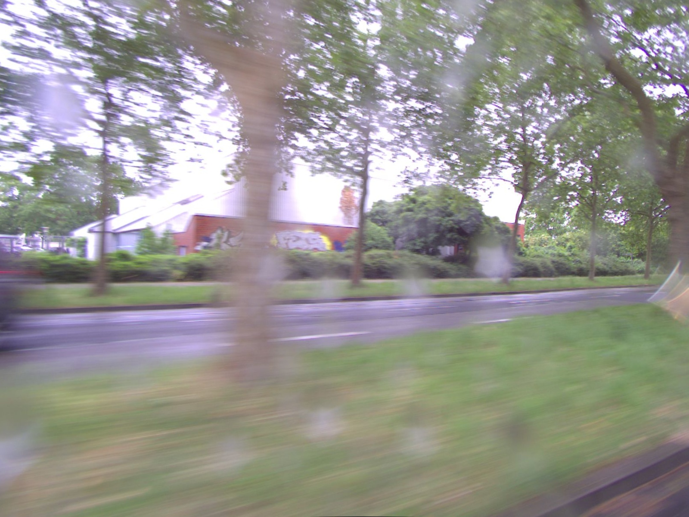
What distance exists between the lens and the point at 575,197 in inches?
1310

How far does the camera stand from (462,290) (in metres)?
20.6

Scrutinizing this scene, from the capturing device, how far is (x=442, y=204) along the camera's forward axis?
1335 inches

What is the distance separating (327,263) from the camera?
87.7ft

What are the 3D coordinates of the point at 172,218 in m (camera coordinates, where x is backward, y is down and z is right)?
(-32.28, -2.86, -12.69)

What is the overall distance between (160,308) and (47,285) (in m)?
6.13

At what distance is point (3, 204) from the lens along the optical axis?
2878 inches

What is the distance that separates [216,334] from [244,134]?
5.21 meters

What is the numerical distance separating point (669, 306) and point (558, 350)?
540cm

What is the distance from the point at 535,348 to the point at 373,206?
33817 mm

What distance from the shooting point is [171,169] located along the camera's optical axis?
18.8 metres

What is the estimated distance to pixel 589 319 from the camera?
8.63 meters

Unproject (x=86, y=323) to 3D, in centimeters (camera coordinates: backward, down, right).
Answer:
(-734, 105, -431)

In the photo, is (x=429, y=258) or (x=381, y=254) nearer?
(x=381, y=254)

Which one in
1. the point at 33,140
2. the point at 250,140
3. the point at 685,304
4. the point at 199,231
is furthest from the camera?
the point at 199,231

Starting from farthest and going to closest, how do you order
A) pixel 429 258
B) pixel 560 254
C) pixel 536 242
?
1. pixel 536 242
2. pixel 560 254
3. pixel 429 258

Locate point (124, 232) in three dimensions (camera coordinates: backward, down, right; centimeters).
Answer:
(-3877, -217, -1949)

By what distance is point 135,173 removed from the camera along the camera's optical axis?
782 inches

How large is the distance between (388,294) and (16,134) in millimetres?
16951

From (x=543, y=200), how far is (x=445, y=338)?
28705mm

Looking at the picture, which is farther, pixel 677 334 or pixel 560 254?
pixel 560 254

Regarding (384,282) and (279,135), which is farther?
(384,282)

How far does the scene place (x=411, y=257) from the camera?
31.0m
